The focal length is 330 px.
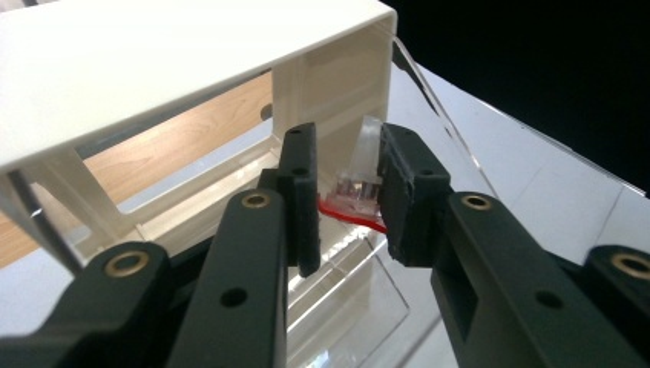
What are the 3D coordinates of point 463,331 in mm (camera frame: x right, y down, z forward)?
(30, 32, 71)

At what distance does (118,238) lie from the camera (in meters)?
0.187

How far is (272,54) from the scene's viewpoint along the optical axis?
0.107 meters

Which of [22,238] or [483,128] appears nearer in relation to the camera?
[22,238]

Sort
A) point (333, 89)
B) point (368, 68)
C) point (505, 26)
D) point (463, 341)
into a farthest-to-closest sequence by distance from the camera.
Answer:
point (505, 26), point (333, 89), point (368, 68), point (463, 341)

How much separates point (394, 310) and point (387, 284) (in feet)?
0.084

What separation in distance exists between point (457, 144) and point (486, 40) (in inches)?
13.81

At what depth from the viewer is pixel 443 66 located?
2.478 feet

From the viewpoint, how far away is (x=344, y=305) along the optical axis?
1.011 ft

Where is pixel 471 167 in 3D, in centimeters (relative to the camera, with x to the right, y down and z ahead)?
(19.1, -2.2, 43.5)

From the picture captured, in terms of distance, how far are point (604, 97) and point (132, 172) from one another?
797 mm

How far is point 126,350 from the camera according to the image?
5.1cm

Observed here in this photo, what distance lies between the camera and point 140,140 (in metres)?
0.424

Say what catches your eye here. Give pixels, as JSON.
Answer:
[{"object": "white-topped clear box", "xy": [190, 52]}]

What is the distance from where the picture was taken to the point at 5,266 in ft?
0.975

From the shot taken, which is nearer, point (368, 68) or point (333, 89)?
point (368, 68)

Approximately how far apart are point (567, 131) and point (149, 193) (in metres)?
0.777

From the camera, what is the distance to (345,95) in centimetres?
17.9
